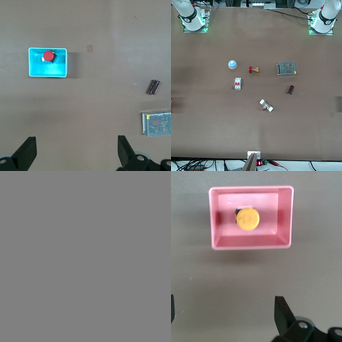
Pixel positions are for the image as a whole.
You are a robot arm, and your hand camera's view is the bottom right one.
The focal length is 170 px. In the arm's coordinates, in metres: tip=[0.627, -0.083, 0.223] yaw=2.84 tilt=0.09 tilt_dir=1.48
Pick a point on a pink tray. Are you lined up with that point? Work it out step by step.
Pink tray: pixel (284, 215)
Going straight down, the gripper lands at: (229, 244)
Error right in the picture ≈ 0.108 m
Error up in the picture ≈ 0.067 m
Picture right, in the arm's axes = (cos(yaw), sin(yaw)) = (cos(2.84), sin(2.84)) = (-0.955, 0.297)
Picture up, in the arm's axes = (-sin(yaw), cos(yaw)) = (-0.297, -0.955)
Move = error right × picture right + error up × picture up = 0.108 × (-0.955, 0.297) + 0.067 × (-0.297, -0.955) = (-0.123, -0.032) m
Target = tip + move = (0.627, -0.083) + (-0.123, -0.032) = (0.504, -0.115) m
Length of the move = √((-0.123)² + (-0.032)²) = 0.127 m
Lined up (within 0.02 m)? 0.127 ≥ 0.02, so no
